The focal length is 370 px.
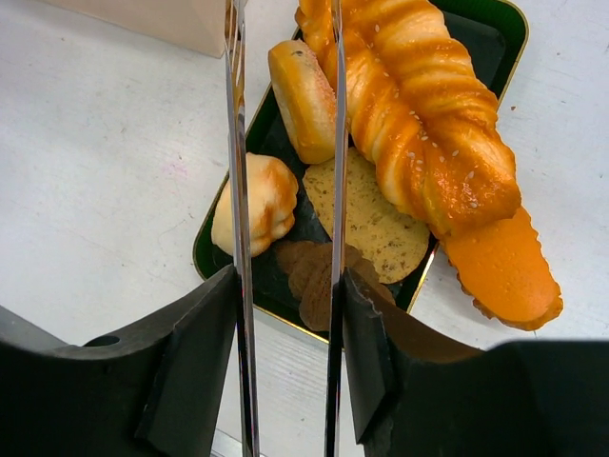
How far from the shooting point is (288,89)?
10.19 inches

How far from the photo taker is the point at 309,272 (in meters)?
0.262

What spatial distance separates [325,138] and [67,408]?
0.231 metres

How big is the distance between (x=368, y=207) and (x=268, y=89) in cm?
13.4

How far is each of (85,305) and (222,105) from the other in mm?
226

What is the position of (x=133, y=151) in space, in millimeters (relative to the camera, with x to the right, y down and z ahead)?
(-164, -79, 355)

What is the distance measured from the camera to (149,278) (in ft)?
1.113

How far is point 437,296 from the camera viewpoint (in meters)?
0.306

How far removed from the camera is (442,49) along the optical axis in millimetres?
235

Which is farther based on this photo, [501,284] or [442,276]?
[442,276]

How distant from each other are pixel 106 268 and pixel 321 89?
252mm

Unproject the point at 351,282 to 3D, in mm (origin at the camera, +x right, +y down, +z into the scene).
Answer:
(16, 16, 125)

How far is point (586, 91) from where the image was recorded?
310 millimetres

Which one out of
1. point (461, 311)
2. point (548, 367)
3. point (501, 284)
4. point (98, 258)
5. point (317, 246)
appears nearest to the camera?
point (548, 367)

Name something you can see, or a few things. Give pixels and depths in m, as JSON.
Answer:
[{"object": "twisted golden loaf", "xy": [419, 124], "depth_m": 0.250}, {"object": "golden bun", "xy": [303, 100], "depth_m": 0.257}, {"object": "thin speckled slice", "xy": [366, 224], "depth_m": 0.292}, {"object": "pale round roll", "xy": [255, 202], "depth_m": 0.254}, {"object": "dark green tray", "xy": [495, 33], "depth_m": 0.321}]

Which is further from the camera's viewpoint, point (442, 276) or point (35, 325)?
point (35, 325)

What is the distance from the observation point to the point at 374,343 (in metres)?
0.079

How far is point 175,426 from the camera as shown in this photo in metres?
0.079
